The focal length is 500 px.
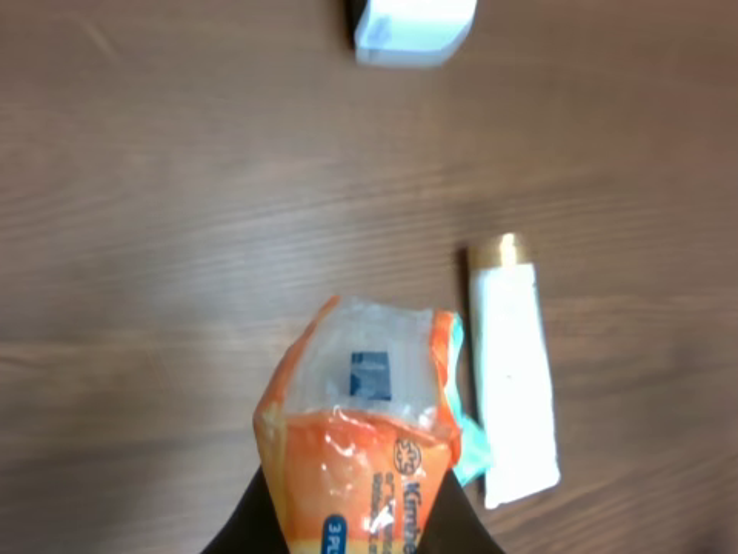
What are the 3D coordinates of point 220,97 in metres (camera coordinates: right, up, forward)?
(-0.107, 0.129, 0.355)

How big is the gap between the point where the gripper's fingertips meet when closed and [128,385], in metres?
0.271

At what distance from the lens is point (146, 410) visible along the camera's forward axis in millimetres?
319

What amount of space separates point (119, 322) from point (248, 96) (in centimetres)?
18.4

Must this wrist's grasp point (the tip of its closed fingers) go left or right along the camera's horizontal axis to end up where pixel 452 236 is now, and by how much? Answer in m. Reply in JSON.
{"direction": "right", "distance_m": 0.074}

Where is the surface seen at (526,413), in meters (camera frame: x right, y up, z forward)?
(0.122, -0.106, 0.394)

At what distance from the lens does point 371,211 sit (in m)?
0.390

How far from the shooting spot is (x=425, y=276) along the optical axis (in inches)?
15.81

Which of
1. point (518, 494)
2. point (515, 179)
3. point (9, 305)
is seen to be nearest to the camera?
point (9, 305)

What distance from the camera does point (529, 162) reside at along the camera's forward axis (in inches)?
17.72

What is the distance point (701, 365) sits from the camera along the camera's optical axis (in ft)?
1.657

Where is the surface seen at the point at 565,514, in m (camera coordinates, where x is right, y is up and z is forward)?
(0.167, -0.203, 0.431)

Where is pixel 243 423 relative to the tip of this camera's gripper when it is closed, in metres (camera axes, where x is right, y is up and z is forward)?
(-0.081, -0.067, 0.246)

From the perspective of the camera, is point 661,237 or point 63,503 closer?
point 63,503

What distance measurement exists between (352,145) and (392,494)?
0.350 meters

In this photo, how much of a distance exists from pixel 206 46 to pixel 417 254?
220mm

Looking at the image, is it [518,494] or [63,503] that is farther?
[518,494]

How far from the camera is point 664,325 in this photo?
492 millimetres

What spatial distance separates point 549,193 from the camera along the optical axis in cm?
45.5

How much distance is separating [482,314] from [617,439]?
7.62 inches

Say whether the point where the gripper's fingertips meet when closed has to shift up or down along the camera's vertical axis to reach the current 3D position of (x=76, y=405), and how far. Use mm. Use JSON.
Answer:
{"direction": "down", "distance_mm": 47}

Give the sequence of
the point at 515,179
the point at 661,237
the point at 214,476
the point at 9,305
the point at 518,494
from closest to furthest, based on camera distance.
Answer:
the point at 9,305 → the point at 214,476 → the point at 518,494 → the point at 515,179 → the point at 661,237

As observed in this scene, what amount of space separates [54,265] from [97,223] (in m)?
0.037

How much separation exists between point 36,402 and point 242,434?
0.426 ft

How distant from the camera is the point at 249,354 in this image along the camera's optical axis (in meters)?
0.346

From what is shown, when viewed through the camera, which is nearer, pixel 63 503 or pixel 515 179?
pixel 63 503

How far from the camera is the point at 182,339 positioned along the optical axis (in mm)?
331
